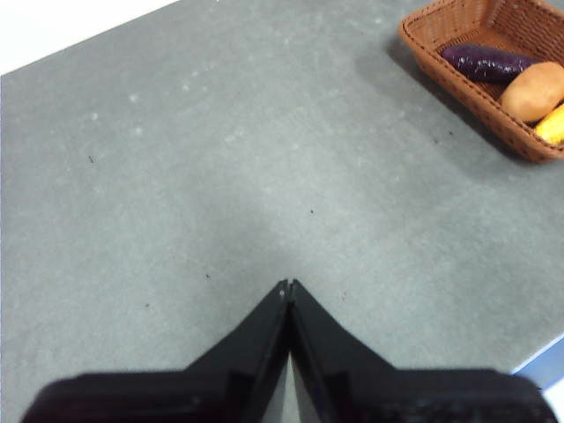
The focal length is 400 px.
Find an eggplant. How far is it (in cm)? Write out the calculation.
Position in the image: (482, 63)
Edges: (485, 81), (491, 47)
Size in pixels = √((491 − 485)² + (81 − 47)²) = 35 px
Real size ≈ 4.6 cm
Distance from the camera = focal length × real size ÷ size in pixels = 400 × 4.6 ÷ 35 = 52.6 cm
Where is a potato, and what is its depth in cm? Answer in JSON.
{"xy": [535, 92], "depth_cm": 46.0}
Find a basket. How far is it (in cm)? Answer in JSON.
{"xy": [527, 26], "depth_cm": 56.3}
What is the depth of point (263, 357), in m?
0.084
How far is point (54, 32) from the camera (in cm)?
67.6
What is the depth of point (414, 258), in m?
0.444
